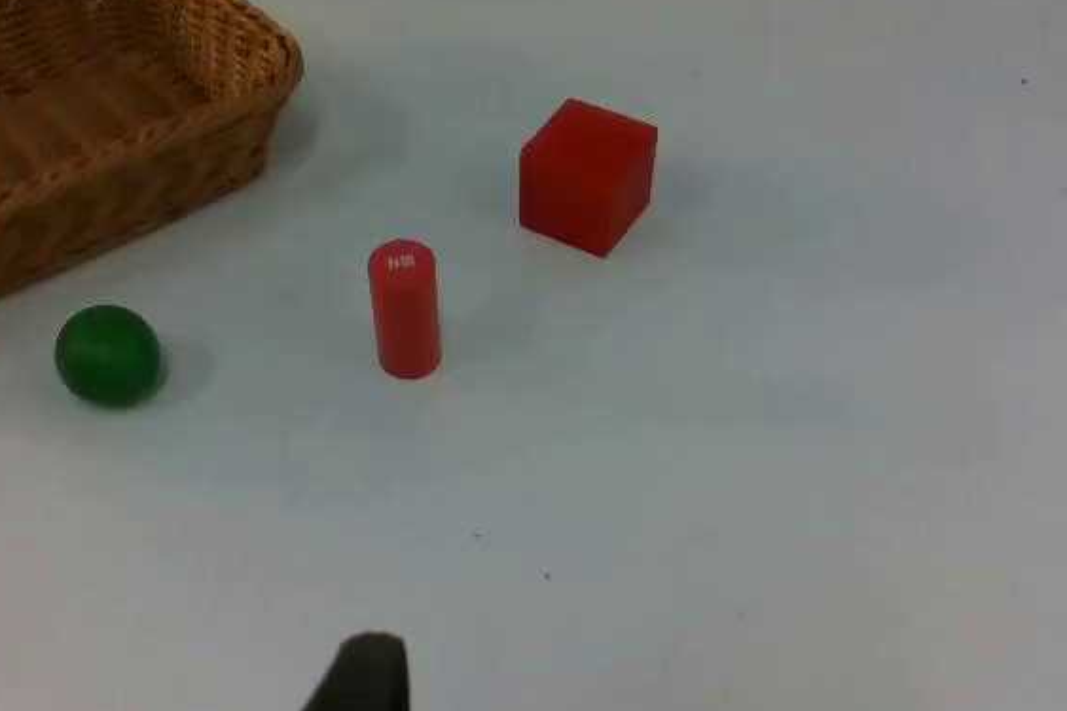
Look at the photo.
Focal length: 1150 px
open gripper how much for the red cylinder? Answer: Approximately 2.8 cm
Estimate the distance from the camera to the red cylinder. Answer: Approximately 48.2 cm
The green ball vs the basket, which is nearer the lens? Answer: The green ball
